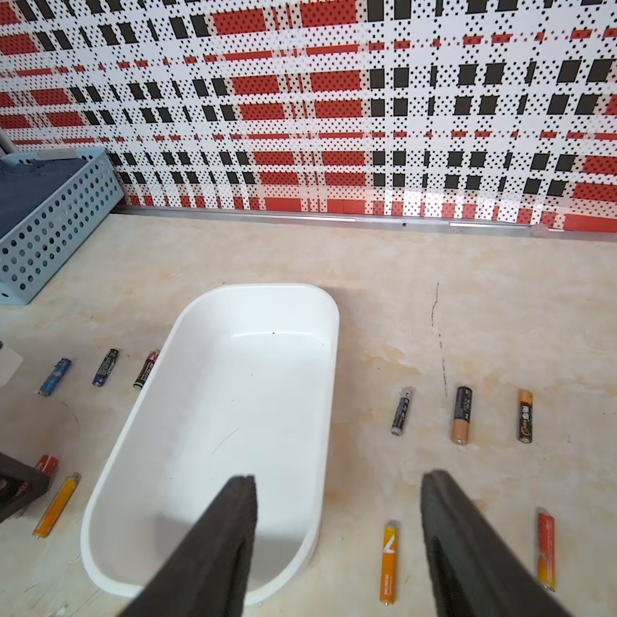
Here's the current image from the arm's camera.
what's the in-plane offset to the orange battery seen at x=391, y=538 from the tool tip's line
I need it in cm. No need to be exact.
Right 4 cm, down 18 cm.
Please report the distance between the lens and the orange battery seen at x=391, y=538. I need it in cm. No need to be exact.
Approx. 26 cm.
